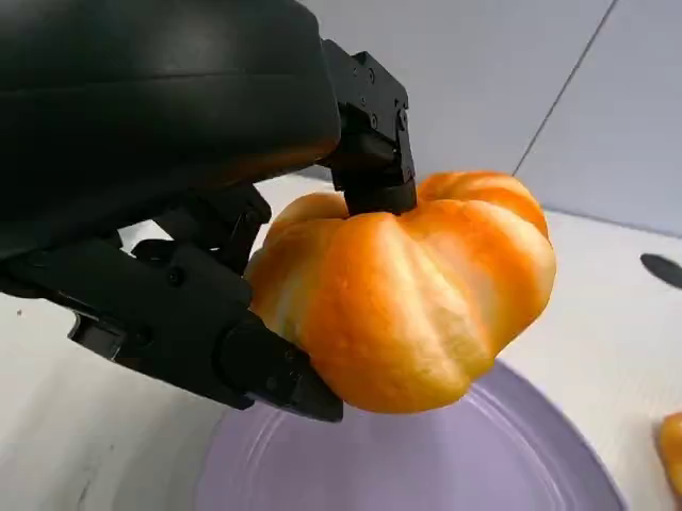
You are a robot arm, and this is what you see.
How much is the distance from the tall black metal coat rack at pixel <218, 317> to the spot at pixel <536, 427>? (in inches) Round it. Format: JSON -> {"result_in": null}
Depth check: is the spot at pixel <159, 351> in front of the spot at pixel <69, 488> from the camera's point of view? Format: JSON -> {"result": true}
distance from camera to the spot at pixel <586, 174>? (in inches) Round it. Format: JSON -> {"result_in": 18}
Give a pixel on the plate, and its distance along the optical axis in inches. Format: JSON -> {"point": [448, 468], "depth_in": 9}
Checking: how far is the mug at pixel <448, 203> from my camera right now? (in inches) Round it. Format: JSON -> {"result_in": null}
